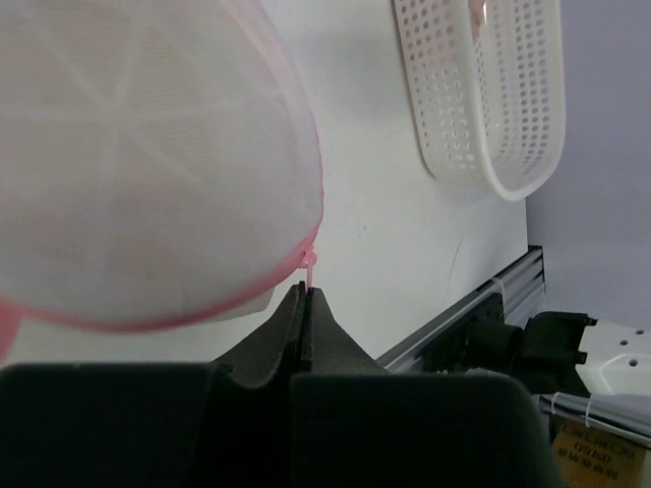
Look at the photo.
- what is distance of the spot at pixel (338, 41) to the camera
[a] 72 mm [b] 159 mm [c] 33 mm [d] 350 mm
- [d] 350 mm
- what is distance of the white basket near (478, 102) to the camera
[a] 355 mm [b] 647 mm [c] 195 mm
- [a] 355 mm
- what is distance of the spot at pixel (482, 160) to the camera
[a] 777 mm [b] 181 mm [c] 375 mm [d] 1610 mm
- [c] 375 mm
- what is distance of the spot at pixel (628, 389) to the camera
[a] 617 mm [b] 1652 mm [c] 377 mm [d] 1009 mm
- [c] 377 mm
- what is distance of the spot at pixel (352, 98) to the camera
[a] 589 mm [b] 366 mm
- [b] 366 mm
- what is distance of the spot at pixel (626, 44) to the camera
[a] 551 mm [b] 1295 mm [c] 845 mm
- [a] 551 mm
- What's the camera depth reading for the spot at pixel (594, 465)?
[a] 720 mm [b] 441 mm [c] 270 mm [d] 165 mm
- [a] 720 mm
